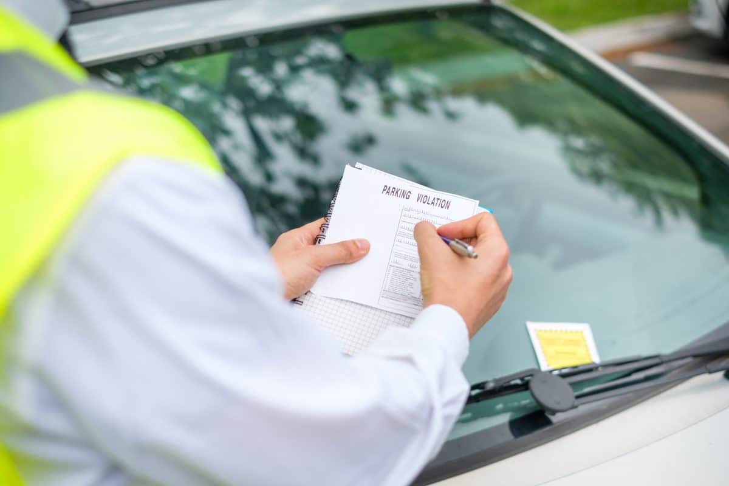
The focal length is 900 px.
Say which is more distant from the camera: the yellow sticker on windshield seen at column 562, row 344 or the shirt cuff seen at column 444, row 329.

yellow sticker on windshield

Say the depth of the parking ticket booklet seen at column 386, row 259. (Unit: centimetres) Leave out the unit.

108.6

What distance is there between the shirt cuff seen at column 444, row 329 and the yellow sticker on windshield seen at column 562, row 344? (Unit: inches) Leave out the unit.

15.8

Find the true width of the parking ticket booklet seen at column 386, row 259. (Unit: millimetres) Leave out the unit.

128

